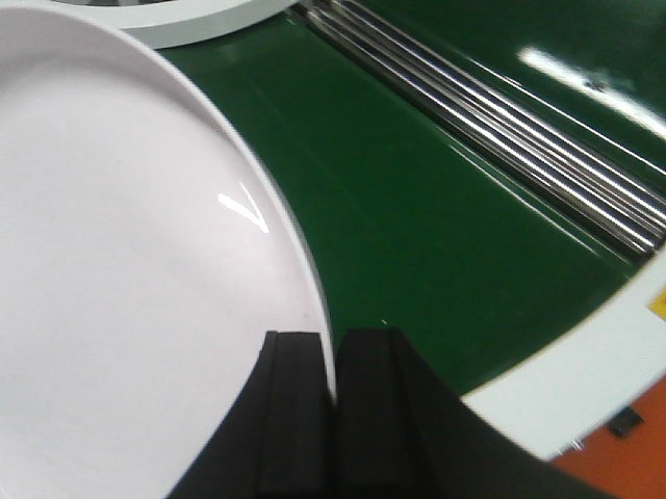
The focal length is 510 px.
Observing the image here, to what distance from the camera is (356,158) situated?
53.8 cm

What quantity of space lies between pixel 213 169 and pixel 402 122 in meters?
0.450

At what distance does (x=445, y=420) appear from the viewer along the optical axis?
0.078m

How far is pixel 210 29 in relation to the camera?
0.608 m

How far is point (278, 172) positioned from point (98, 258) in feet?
1.259

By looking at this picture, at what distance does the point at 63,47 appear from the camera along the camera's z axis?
0.448 feet

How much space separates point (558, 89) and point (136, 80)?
0.546 meters

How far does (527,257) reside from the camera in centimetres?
46.9

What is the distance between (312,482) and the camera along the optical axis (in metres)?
0.071

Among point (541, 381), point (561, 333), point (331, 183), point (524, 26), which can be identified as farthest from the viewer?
point (524, 26)

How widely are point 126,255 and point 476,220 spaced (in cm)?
39.3

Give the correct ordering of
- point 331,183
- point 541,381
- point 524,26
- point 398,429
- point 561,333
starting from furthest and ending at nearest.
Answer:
point 524,26 > point 331,183 > point 561,333 > point 541,381 > point 398,429

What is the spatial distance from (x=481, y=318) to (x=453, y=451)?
0.388 meters

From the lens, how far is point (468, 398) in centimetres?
35.1

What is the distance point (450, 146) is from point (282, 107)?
0.625ft

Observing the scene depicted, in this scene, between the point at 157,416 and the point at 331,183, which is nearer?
the point at 157,416

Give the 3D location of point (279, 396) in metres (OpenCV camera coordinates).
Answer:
(-0.009, 0.029, 0.091)

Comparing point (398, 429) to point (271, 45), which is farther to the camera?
point (271, 45)

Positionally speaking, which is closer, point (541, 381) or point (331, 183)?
point (541, 381)

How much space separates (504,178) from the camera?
1.702ft

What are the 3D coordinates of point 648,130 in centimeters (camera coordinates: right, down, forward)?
(32.0, -10.4, 52.6)

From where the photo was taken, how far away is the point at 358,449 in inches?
3.05

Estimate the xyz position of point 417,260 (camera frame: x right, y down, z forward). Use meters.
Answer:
(0.077, 0.025, 0.470)
